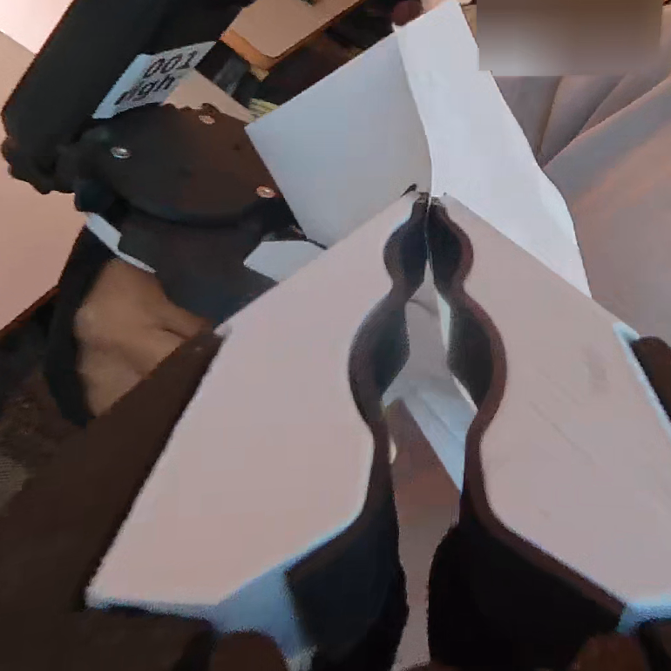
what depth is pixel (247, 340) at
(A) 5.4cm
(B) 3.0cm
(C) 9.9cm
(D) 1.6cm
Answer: C
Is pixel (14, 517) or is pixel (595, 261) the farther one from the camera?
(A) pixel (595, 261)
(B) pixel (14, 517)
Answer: A
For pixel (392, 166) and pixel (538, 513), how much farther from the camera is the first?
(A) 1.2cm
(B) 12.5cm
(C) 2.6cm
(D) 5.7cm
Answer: B
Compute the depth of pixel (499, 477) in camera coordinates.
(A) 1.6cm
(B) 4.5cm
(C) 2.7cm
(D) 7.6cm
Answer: D
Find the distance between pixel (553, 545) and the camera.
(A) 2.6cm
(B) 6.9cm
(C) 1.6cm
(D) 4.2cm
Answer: B
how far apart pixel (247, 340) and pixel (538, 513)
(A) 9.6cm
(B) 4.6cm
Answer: B
